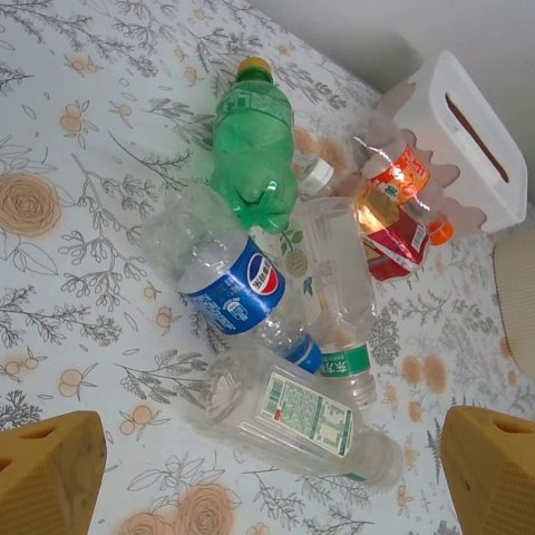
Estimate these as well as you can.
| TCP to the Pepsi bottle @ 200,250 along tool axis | 16.2 cm. |
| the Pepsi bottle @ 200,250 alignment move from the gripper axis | 4.0 cm to the left; 2.7 cm down. |
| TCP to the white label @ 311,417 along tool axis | 13.4 cm. |
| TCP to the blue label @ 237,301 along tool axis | 16.2 cm. |
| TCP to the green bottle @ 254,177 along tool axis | 21.5 cm. |
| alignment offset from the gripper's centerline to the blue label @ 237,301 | 1.9 cm to the left; 6.1 cm down. |
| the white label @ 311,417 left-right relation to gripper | Right. |
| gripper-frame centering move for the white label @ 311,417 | 2.6 cm to the right; 12.6 cm down. |
